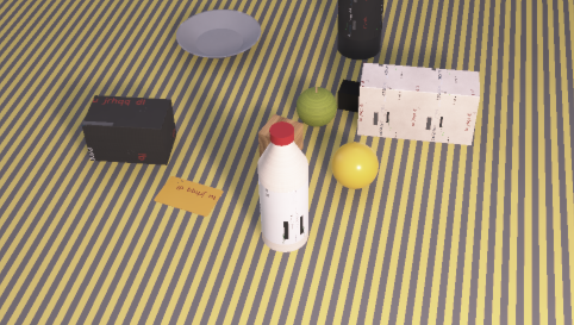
Find the depth of the ball @ x=355, y=166. Reply in plain English.
Its depth is about 43.4 inches.
Determine the additional camera distance of the point at x=476, y=64 over the point at x=531, y=267. Reply in plain English.
by 12.4 inches
What depth does the camera see the point at x=318, y=122 at? Reply in plain English.
Estimated at 48.0 inches.
What's the distance to the box @ x=130, y=130 from the camera position? Reply in plain English.
45.2 inches from the camera.
